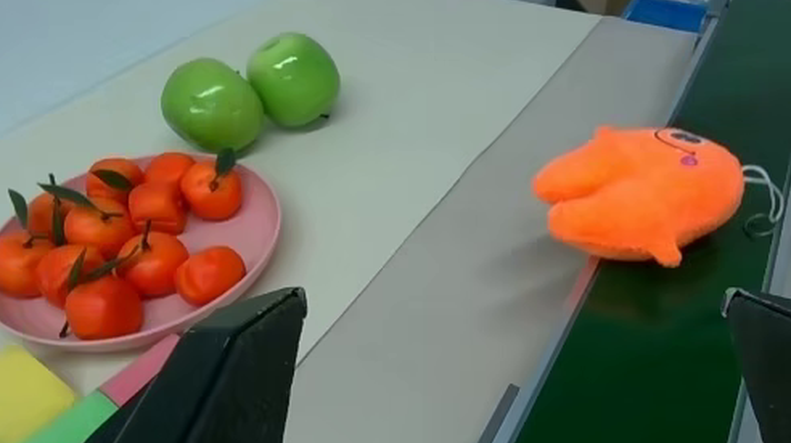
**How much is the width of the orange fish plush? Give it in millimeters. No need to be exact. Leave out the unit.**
102

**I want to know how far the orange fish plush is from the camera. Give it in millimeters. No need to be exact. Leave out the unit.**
308

